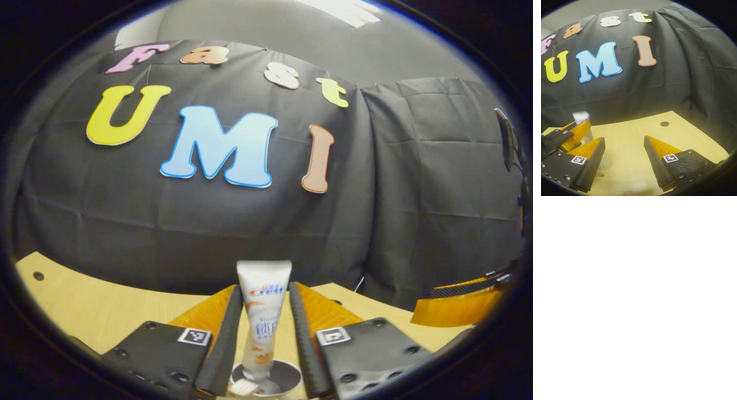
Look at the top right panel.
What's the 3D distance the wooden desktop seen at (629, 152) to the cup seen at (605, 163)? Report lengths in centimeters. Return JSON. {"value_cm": 14.3}
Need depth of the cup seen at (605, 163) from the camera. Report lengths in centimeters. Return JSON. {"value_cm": 27.0}
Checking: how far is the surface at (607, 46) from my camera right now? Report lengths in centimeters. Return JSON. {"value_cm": 73.6}
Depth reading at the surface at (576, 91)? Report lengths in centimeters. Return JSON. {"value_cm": 76.2}
